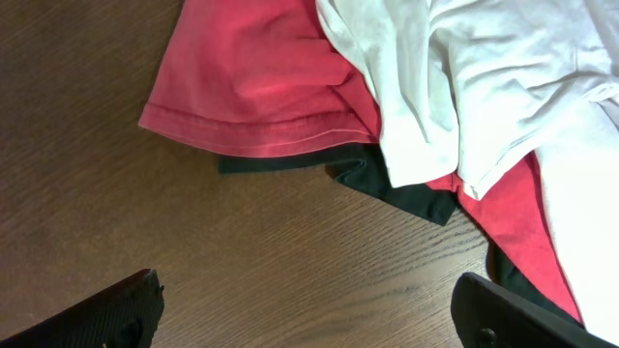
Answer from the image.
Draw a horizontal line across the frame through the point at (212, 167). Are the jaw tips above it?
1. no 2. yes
1.
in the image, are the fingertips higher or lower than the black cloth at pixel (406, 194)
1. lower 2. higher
1.
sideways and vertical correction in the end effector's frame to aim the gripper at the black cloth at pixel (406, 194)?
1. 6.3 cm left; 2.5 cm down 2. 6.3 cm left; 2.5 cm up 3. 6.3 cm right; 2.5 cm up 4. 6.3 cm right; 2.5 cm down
4.
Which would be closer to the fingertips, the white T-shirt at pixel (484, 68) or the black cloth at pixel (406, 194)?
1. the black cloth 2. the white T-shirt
1.
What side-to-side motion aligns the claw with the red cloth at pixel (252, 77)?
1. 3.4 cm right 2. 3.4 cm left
2.
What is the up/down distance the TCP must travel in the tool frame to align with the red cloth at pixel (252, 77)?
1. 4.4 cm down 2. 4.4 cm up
2.
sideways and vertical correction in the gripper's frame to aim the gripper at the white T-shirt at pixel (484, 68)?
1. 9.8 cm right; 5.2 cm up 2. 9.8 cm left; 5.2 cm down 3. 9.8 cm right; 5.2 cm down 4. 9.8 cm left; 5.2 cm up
1.
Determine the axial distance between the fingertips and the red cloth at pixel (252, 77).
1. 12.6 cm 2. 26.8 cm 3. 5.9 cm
1.
